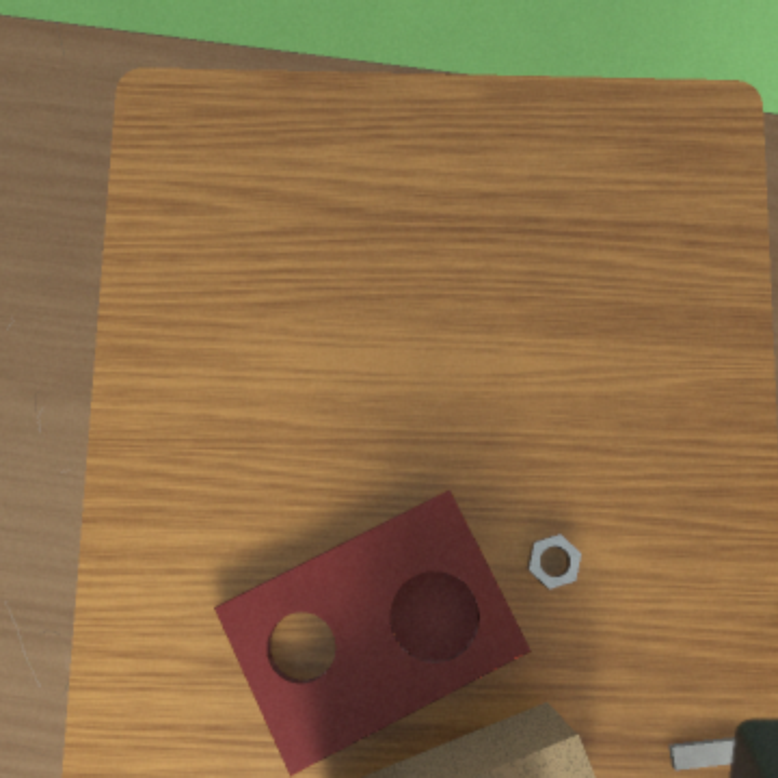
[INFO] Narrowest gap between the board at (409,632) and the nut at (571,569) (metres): 0.014 meters
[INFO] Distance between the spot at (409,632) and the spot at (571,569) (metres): 0.070 meters
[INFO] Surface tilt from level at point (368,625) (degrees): 0 degrees
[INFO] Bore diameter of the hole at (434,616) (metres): 0.036 meters
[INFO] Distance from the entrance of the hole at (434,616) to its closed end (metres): 0.009 meters
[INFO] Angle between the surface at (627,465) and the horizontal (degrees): 0 degrees
